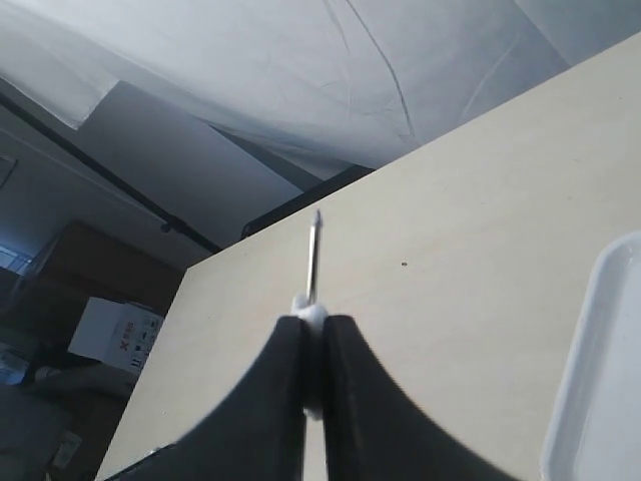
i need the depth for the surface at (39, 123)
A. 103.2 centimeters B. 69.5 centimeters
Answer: A
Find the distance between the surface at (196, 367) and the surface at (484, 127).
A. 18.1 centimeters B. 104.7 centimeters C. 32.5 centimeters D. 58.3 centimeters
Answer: D
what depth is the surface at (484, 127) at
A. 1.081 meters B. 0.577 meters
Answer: B
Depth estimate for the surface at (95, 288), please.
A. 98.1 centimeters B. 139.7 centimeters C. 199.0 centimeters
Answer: C
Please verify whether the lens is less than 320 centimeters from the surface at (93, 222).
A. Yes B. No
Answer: A
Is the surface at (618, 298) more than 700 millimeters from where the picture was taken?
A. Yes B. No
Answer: B
